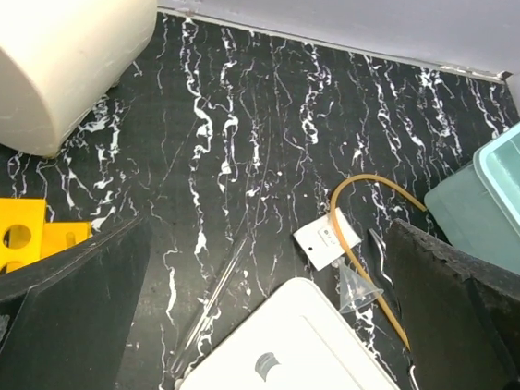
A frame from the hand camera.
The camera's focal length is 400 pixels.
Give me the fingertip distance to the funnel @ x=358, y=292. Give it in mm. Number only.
442
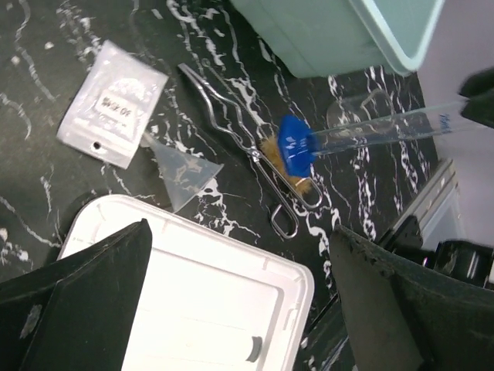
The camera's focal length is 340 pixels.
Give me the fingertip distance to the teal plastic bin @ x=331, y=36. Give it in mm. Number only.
245
